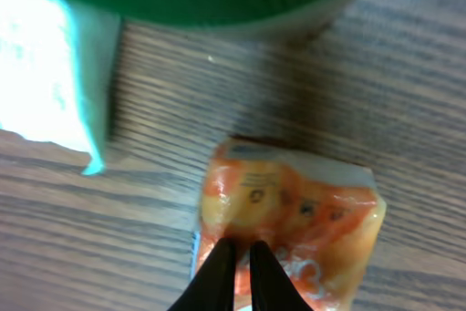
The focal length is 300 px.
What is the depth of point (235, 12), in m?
0.10
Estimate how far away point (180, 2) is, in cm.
9.7
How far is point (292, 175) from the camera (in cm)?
9.2
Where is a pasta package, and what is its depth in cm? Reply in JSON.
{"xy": [294, 198], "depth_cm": 9.1}
